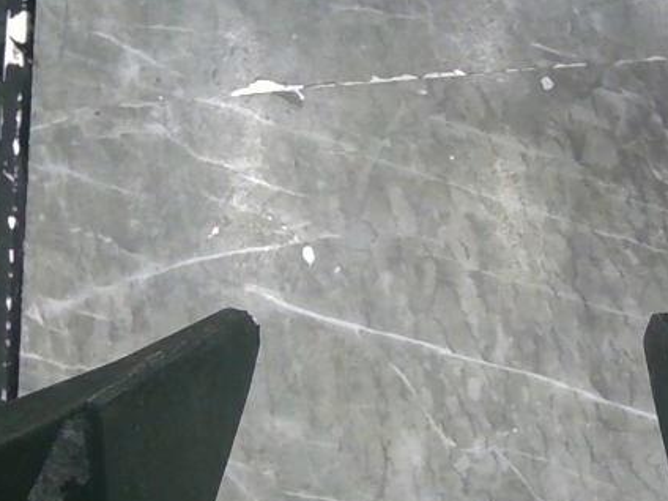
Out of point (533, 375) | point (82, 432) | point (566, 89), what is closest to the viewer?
point (82, 432)

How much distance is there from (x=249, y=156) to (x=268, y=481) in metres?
0.151

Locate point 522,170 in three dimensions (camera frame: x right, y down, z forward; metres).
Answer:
(0.090, -0.038, 0.318)

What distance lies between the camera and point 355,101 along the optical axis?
0.340 meters

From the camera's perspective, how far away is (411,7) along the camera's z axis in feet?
1.131

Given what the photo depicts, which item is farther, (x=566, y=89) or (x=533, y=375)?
(x=566, y=89)

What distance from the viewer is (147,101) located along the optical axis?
36.0cm

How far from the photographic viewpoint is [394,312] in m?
0.316

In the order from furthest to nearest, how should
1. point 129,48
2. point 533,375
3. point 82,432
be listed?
point 129,48 > point 533,375 > point 82,432

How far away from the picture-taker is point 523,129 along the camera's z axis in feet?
1.055

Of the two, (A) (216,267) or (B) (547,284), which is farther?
(A) (216,267)

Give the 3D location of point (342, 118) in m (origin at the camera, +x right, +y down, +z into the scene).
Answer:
(0.005, -0.064, 0.340)

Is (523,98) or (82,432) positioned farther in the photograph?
(523,98)

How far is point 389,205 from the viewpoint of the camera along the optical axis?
0.326 m

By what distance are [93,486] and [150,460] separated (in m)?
0.015

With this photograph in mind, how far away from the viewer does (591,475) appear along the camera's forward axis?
285 mm

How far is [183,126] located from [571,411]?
229 mm

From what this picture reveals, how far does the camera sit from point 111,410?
10.1 cm

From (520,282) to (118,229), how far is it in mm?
191

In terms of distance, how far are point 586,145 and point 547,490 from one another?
0.529ft

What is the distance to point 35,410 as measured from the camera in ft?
0.324

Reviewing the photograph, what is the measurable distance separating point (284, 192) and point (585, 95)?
0.505 feet

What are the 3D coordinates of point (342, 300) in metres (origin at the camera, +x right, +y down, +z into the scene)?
(0.005, 0.023, 0.322)
